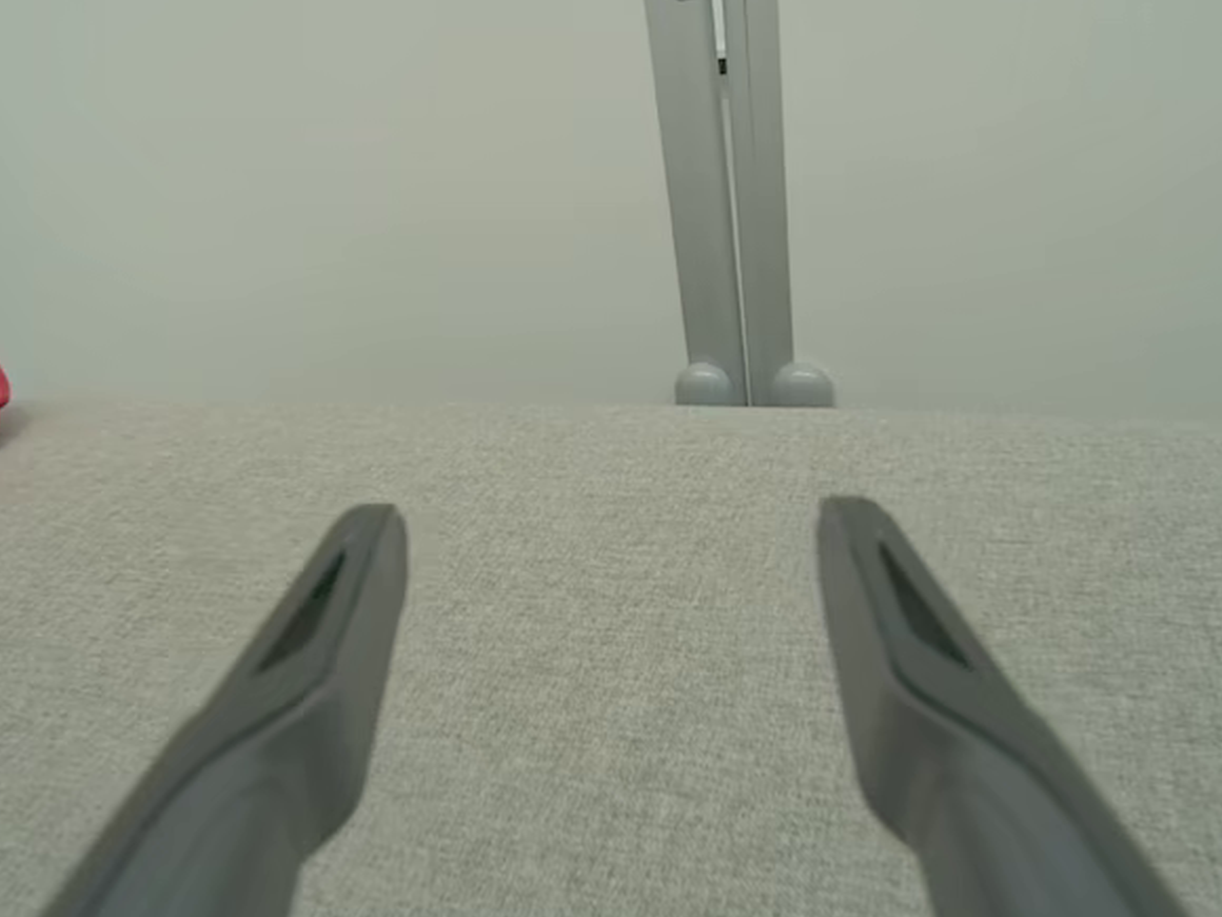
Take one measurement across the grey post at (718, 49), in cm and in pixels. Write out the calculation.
Actual size ≈ 7.3 cm
Edge pixels: (649, 57), (777, 44)
Size in the image = sqrt((777 - 649)^2 + (57 - 44)^2) = 129 px
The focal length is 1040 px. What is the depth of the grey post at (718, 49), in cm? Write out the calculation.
Depth = focal length * actual size / size in the image = 1040 * 7.3 / 129 = 58.9 cm
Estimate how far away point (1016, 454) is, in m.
0.314
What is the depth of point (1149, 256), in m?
0.563
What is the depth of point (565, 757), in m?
0.224
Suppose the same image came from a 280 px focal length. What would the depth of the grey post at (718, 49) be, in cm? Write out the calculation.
Depth = focal length * actual size / size in the image = 280 * 7.3 / 129 = 15.8 cm
